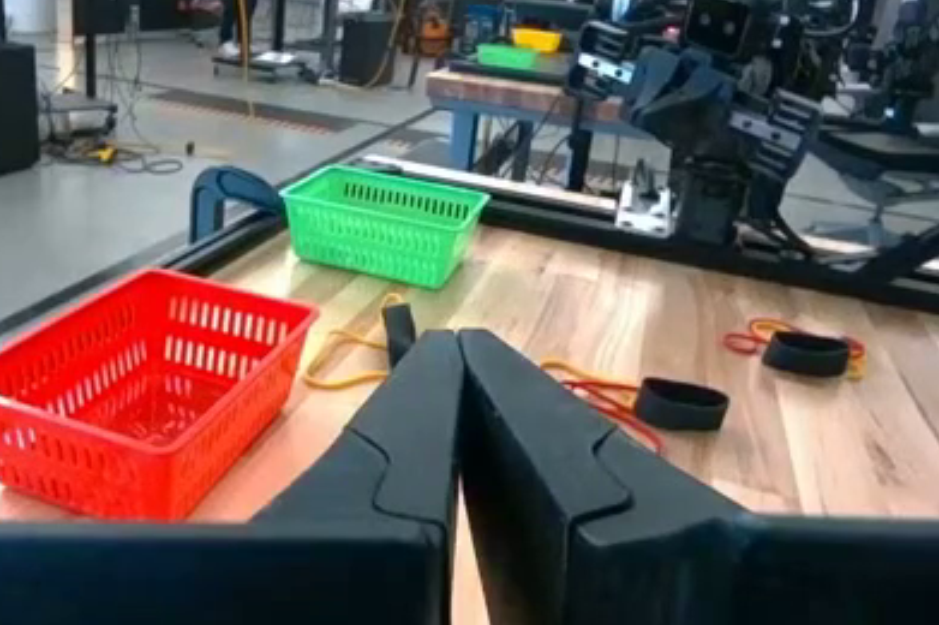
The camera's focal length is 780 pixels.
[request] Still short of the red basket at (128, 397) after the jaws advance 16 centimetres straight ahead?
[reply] yes
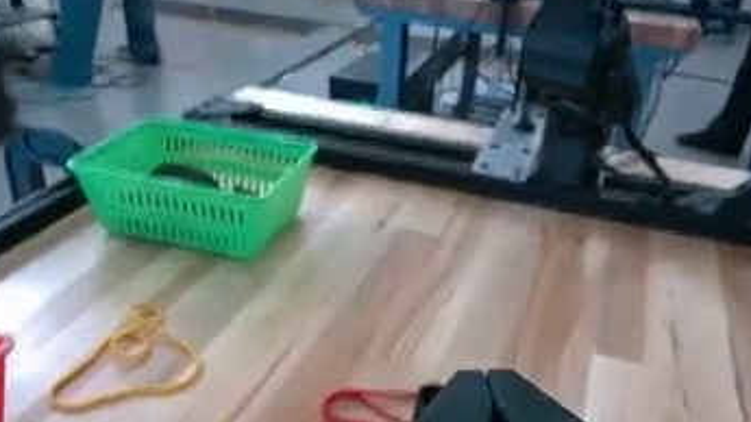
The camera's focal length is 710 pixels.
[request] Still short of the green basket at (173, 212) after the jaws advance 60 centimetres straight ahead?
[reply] no
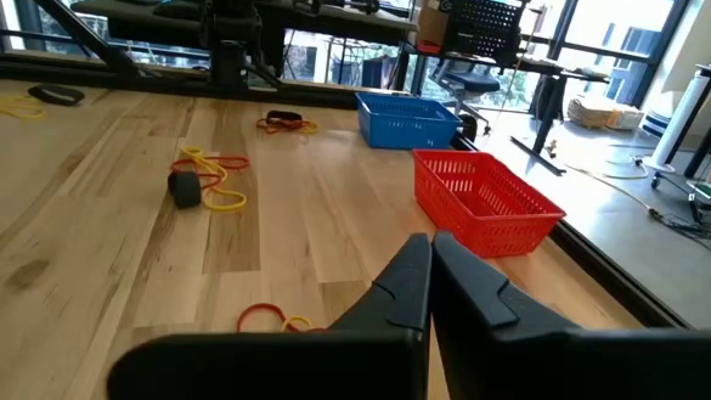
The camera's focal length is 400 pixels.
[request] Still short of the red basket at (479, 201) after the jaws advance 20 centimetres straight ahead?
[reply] yes
